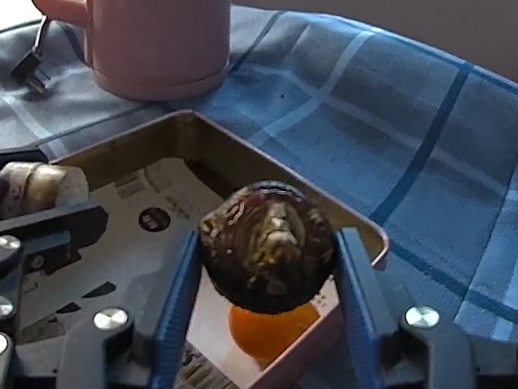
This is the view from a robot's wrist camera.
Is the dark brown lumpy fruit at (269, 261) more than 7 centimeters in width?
no
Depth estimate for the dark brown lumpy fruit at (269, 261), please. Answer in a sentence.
The depth of the dark brown lumpy fruit at (269, 261) is 10.3 centimeters.
